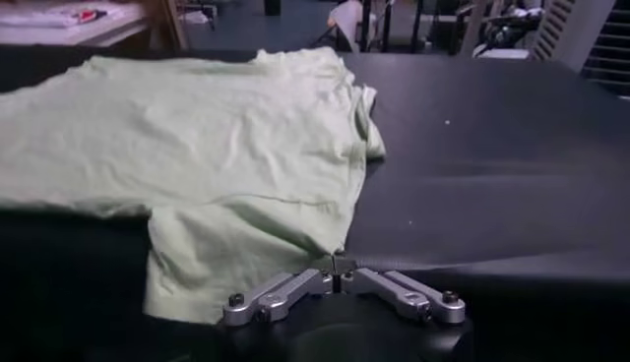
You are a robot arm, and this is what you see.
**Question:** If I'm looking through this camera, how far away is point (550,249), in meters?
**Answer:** Looking through the camera, point (550,249) is about 0.280 metres away.

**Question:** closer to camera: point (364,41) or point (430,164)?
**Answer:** Looking at point (364,41) and point (430,164), what sits nearer the lens is point (430,164).

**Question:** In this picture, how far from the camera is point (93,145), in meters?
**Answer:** The estimated depth of point (93,145) from the camera is 0.396 metres.

